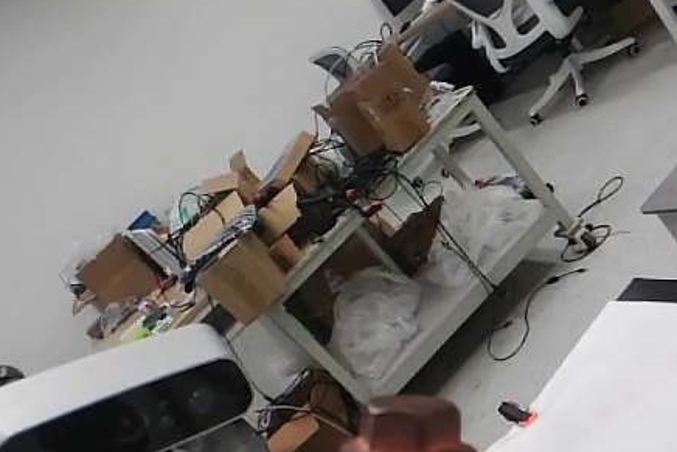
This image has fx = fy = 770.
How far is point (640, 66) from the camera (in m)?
3.729
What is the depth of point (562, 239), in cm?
291.2
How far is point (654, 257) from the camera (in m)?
2.376
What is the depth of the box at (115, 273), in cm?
323.4
